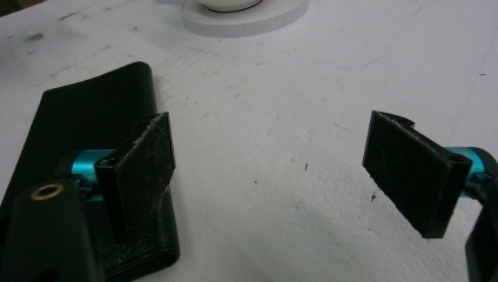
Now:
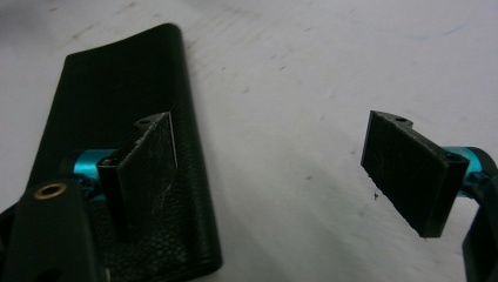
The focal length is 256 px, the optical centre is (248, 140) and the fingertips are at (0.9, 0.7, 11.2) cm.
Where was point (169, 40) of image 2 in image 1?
[140, 75]
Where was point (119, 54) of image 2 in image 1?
[93, 88]
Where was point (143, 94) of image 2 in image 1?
[115, 121]
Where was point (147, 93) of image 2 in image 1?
[118, 120]
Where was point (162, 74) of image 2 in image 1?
[132, 104]
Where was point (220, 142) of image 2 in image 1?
[181, 158]
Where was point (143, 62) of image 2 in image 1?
[115, 95]
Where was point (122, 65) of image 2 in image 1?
[96, 97]
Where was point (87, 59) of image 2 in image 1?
[63, 94]
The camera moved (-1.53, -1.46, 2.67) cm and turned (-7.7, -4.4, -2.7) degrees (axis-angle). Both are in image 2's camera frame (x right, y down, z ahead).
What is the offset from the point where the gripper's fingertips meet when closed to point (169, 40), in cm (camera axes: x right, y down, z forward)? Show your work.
Same point in image 1: (140, 75)
Lens distortion: small
Corrected for the turn = (140, 75) rotated by (7.7, 4.4, 2.7) degrees = (162, 35)
Disparity in x = 162 − 169 = -7 px, too small to triangulate
Depth by eye ≈ 19.0 cm
Right of the camera = (x − centre x) × depth / focal length = (169 − 248) × 19.0 / 256 = -5.9 cm
Down from the camera = (y − centre y) × depth / focal length = (40 − 140) × 19.0 / 256 = -7.4 cm
From the fingertips = (right, down, depth) − fingertips = (-5.9, -7.4, 19.0) − (0.9, 0.7, 11.2) = (-6.8, -8.1, 7.8) cm
If I closed now, would that point be between the fingertips? no
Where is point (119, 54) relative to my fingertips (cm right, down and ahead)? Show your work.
Same point in image 1: (93, 88)
Lens distortion: small
Corrected for the turn = (93, 88) rotated by (7.7, 4.4, 2.7) degrees = (117, 47)
Disparity in y = 47 − 54 = -7 px, too small to triangulate
Depth by eye ≈ 19.0 cm
Right of the camera = (x − centre x) × depth / focal length = (119 − 248) × 19.0 / 256 = -9.6 cm
Down from the camera = (y − centre y) × depth / focal length = (54 − 140) × 19.0 / 256 = -6.4 cm
From the fingertips = (right, down, depth) − fingertips = (-9.6, -6.4, 19.0) − (0.9, 0.7, 11.2) = (-10.5, -7.1, 7.8) cm
If I closed now, would that point be between the fingertips? no
